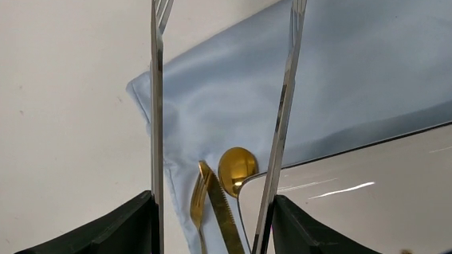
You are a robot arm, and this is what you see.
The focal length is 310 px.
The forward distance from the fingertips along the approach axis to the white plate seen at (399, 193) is 2.1 in.
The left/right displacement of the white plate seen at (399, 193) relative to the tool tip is 5.4 in right.
